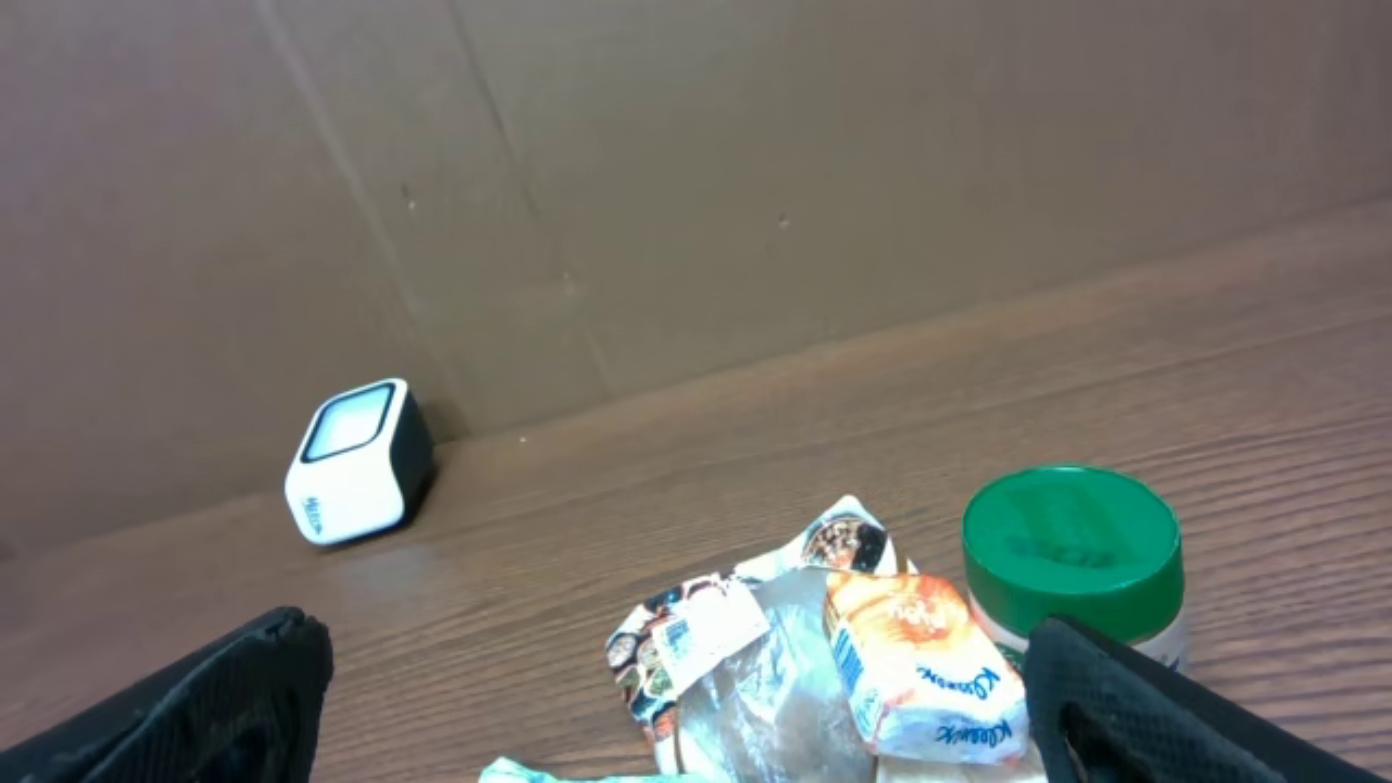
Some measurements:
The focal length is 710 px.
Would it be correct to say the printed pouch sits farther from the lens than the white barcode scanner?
no

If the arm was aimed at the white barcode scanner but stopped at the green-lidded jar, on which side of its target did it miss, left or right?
right

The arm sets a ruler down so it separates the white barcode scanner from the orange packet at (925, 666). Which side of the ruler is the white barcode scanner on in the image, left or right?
left

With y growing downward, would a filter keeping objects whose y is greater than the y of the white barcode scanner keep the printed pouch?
yes

